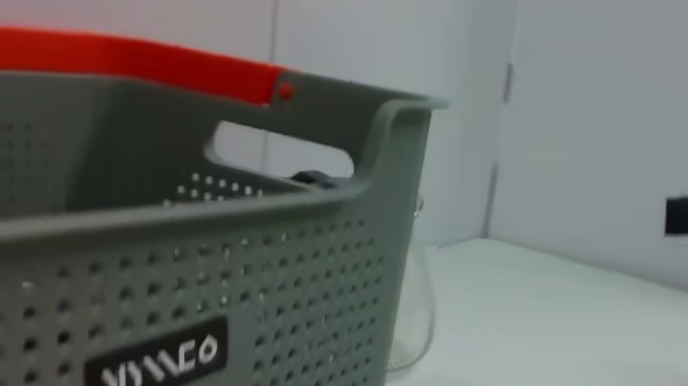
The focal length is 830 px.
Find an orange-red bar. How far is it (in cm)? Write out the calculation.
Pixel: (137, 62)
Edge pixels: (143, 79), (148, 40)
Apparent size = √((148 - 143)² + (79 - 40)²) = 39 px
Physical size ≈ 2.4 cm
Depth = focal length · physical size / apparent size = 830 · 2.4 / 39 = 51.1 cm
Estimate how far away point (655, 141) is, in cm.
89.8
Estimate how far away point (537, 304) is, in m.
0.772
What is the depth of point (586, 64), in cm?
91.9
